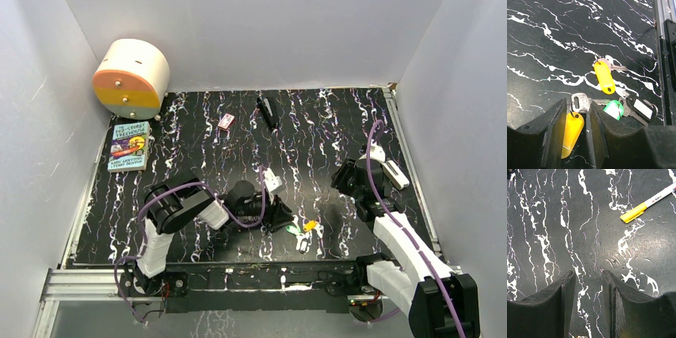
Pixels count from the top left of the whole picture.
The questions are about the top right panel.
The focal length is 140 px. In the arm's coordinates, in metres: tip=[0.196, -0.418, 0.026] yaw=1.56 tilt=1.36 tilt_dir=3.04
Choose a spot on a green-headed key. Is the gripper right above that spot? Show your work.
Green-headed key: pixel (613, 108)
Spot straight below the gripper: (574, 104)
Gap right in the image ≈ 0.049 m
Gap up in the image ≈ 0.001 m
Image right, in the arm's axes = (cos(yaw), sin(yaw)) = (cos(1.56), sin(1.56)) = (0.011, 1.000)
Image up, in the arm's axes = (-sin(yaw), cos(yaw)) = (-1.000, 0.011)
Move = gap right × image right + gap up × image up = 0.049 × (0.011, 1.000) + 0.001 × (-1.000, 0.011) = (0.000, 0.049) m
Target = tip + move = (0.196, -0.418) + (0.000, 0.049) = (0.196, -0.369) m
Distance to move = √(0.000² + 0.049²) = 0.049 m
Lined up (within 0.02 m)? 0.049 ≥ 0.02, so no
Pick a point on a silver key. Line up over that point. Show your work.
Silver key: pixel (581, 102)
Spot straight below the gripper: (574, 104)
Gap right in the image ≈ 0.009 m
Gap up in the image ≈ 0.004 m
Image right, in the arm's axes = (cos(yaw), sin(yaw)) = (cos(1.56), sin(1.56)) = (0.011, 1.000)
Image up, in the arm's axes = (-sin(yaw), cos(yaw)) = (-1.000, 0.011)
Move = gap right × image right + gap up × image up = 0.009 × (0.011, 1.000) + 0.004 × (-1.000, 0.011) = (-0.004, 0.009) m
Target = tip + move = (0.196, -0.418) + (-0.004, 0.009) = (0.192, -0.409) m
Distance to move = √((-0.004)² + 0.009²) = 0.010 m
Already lined up (within 0.02 m)? 0.010 < 0.02, so yes
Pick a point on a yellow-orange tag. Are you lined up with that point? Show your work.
Yellow-orange tag: pixel (572, 131)
Spot straight below the gripper: (574, 104)
Gap right in the image ≈ -0.003 m
Gap up in the image ≈ -0.029 m
Image right, in the arm's axes = (cos(yaw), sin(yaw)) = (cos(1.56), sin(1.56)) = (0.011, 1.000)
Image up, in the arm's axes = (-sin(yaw), cos(yaw)) = (-1.000, 0.011)
Move = gap right × image right + gap up × image up = -0.003 × (0.011, 1.000) + (-0.029) × (-1.000, 0.011) = (0.029, -0.003) m
Target = tip + move = (0.196, -0.418) + (0.029, -0.003) = (0.225, -0.421) m
Distance to move = √(0.029² + (-0.003)²) = 0.029 m
Lined up (within 0.02 m)? 0.029 ≥ 0.02, so no
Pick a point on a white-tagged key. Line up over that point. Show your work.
White-tagged key: pixel (643, 108)
Spot straight below the gripper: (574, 104)
Gap right in the image ≈ 0.100 m
Gap up in the image ≈ 0.007 m (measured in the arm's xy plane; from this camera angle, the point appears below the landing spot)
Image right, in the arm's axes = (cos(yaw), sin(yaw)) = (cos(1.56), sin(1.56)) = (0.011, 1.000)
Image up, in the arm's axes = (-sin(yaw), cos(yaw)) = (-1.000, 0.011)
Move = gap right × image right + gap up × image up = 0.100 × (0.011, 1.000) + 0.007 × (-1.000, 0.011) = (-0.006, 0.100) m
Target = tip + move = (0.196, -0.418) + (-0.006, 0.100) = (0.190, -0.318) m
Distance to move = √((-0.006)² + 0.100²) = 0.100 m
Already lined up (within 0.02 m)? 0.100 ≥ 0.02, so no
